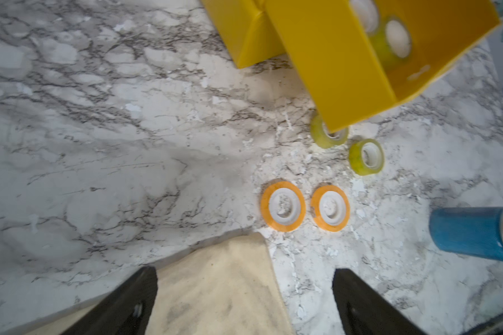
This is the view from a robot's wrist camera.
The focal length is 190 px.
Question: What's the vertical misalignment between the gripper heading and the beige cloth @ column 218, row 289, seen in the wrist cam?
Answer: To line the gripper up with the beige cloth in its own frame, it must move 9.2 centimetres down.

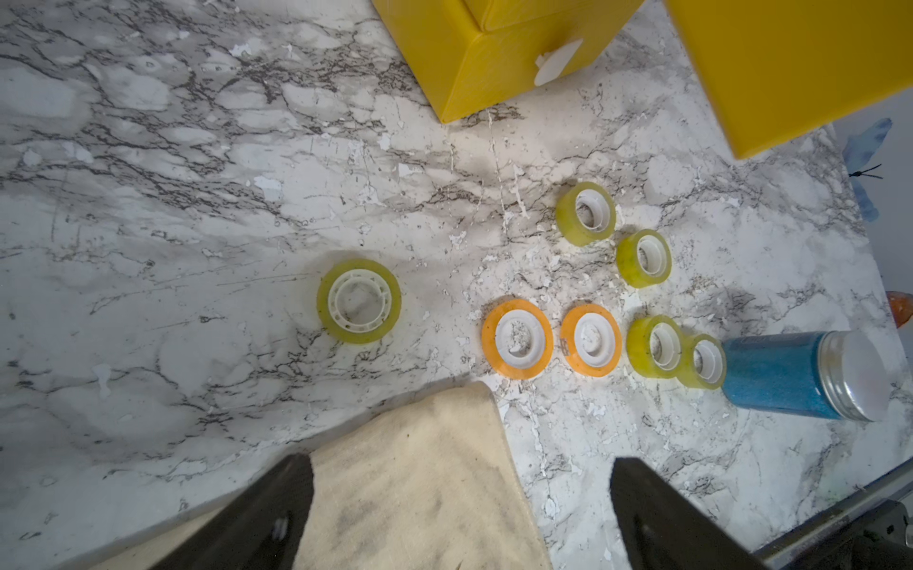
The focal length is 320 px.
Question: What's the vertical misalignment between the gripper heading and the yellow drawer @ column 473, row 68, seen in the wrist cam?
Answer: To line the gripper up with the yellow drawer @ column 473, row 68 in its own frame, it must move 11.5 centimetres up.

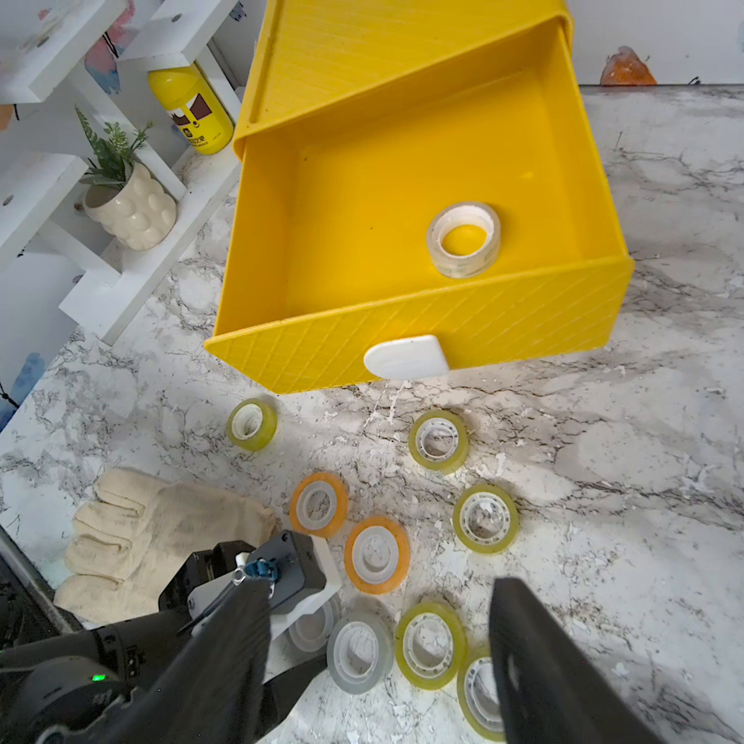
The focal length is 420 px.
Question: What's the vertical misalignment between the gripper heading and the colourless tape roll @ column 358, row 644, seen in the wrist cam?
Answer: To line the gripper up with the colourless tape roll @ column 358, row 644 in its own frame, it must move 22.7 centimetres down.

